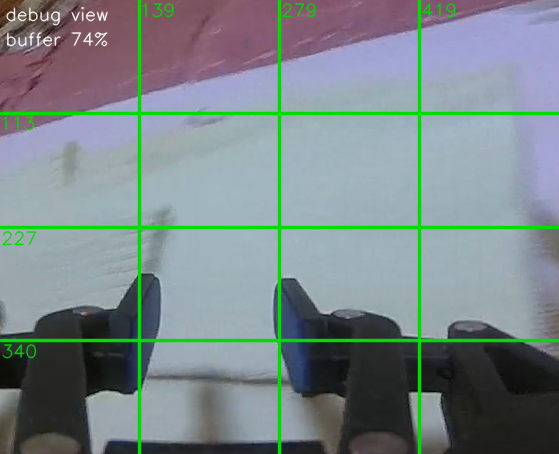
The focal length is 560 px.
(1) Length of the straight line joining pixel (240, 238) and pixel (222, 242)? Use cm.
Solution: 0.9
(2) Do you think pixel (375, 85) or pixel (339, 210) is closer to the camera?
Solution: pixel (339, 210)
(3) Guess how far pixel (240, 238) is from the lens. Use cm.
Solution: 25.0
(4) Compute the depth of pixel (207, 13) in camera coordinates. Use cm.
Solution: 125.3
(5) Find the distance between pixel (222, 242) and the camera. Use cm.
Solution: 25.4
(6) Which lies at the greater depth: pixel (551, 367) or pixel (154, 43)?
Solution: pixel (154, 43)
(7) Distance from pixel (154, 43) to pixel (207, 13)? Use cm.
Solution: 14.5
